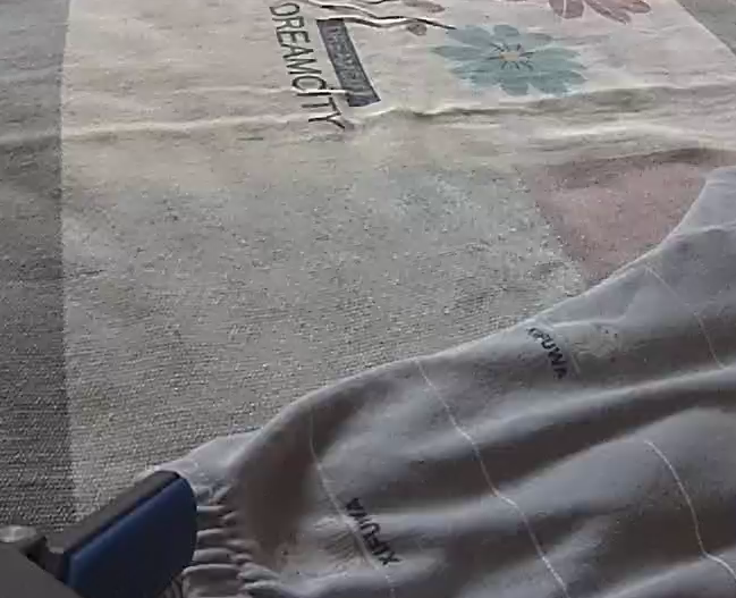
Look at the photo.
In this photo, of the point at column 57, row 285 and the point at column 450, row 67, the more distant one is the point at column 450, row 67.
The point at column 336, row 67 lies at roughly 36.4 centimeters from the camera.
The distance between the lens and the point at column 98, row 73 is 33.8 centimeters.
